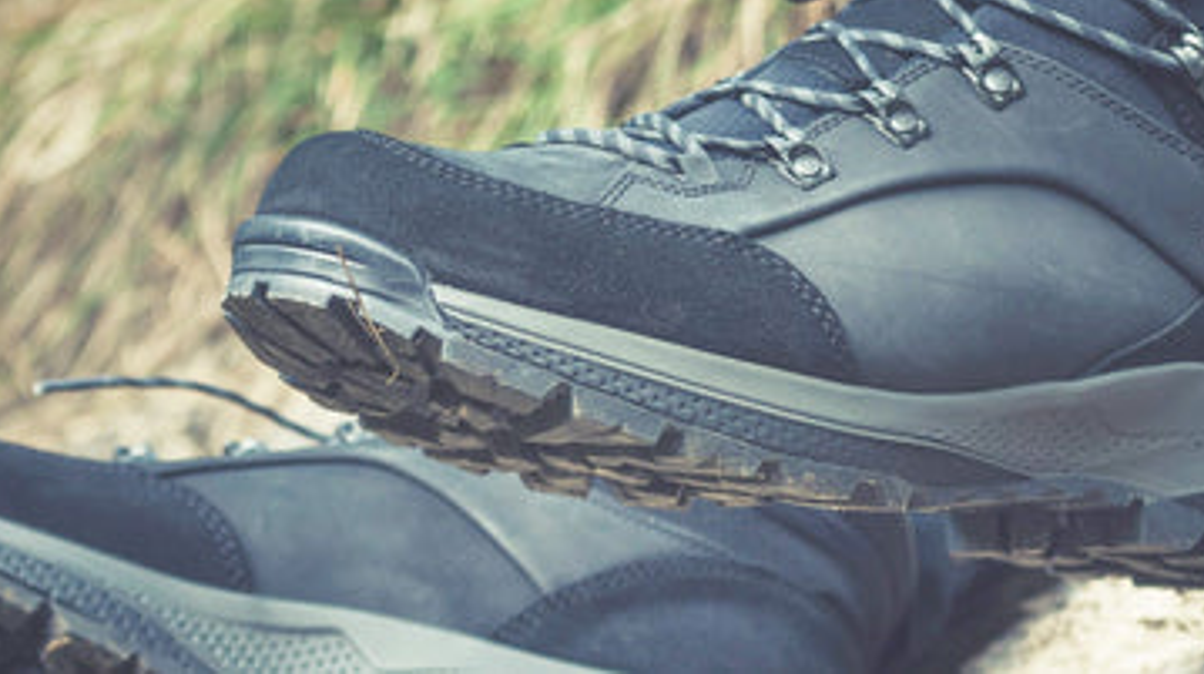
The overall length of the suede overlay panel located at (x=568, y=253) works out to 144 mm.
